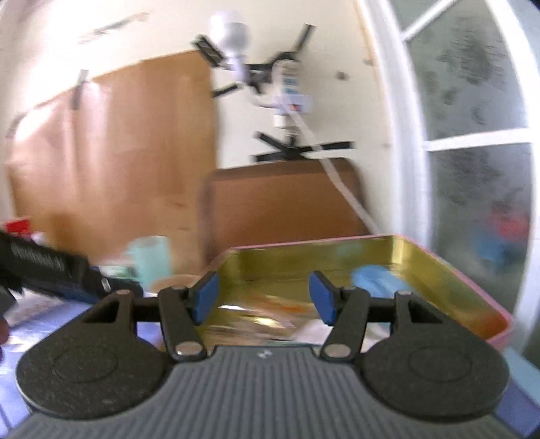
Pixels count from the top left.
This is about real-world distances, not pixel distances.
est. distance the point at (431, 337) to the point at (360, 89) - 0.620 m.
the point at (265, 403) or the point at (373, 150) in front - The point at (265, 403).
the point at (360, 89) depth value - 0.529 m.
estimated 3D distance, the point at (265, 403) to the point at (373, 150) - 0.607 m.
